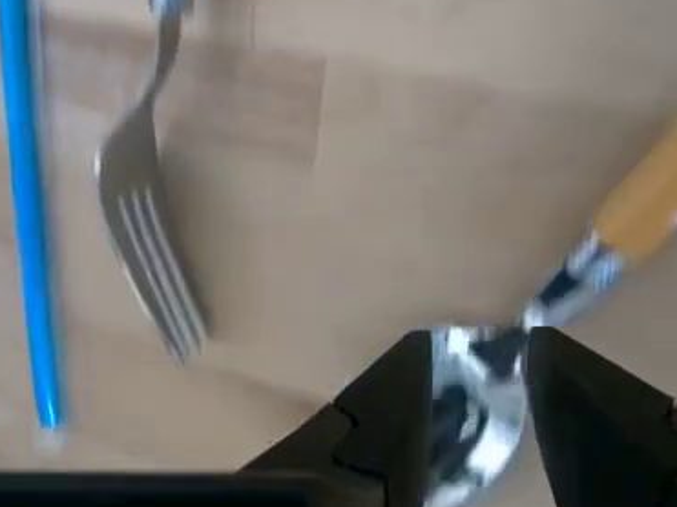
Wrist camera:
Suppose the wrist-camera picture is spun 180 degrees. Of the blue stick at pixel (22, 174) or the fork at pixel (148, 265), which ends up closer to the image's top?
the fork
Scanning the photo from its right edge to its left, does the centre come before or after the fork at pixel (148, 265)?
before
To move the fork at pixel (148, 265) away from the middle of the image, do I slide it left or right?
left
